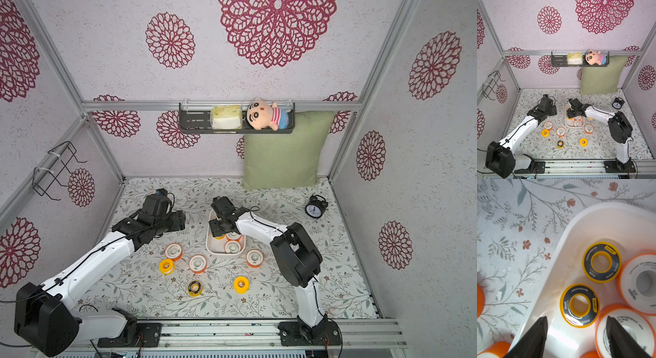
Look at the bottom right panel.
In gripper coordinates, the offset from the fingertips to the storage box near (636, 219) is 6 cm to the right, 8 cm up and 5 cm forward.
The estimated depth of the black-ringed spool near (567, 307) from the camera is 14 cm.
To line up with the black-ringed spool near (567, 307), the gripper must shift left.
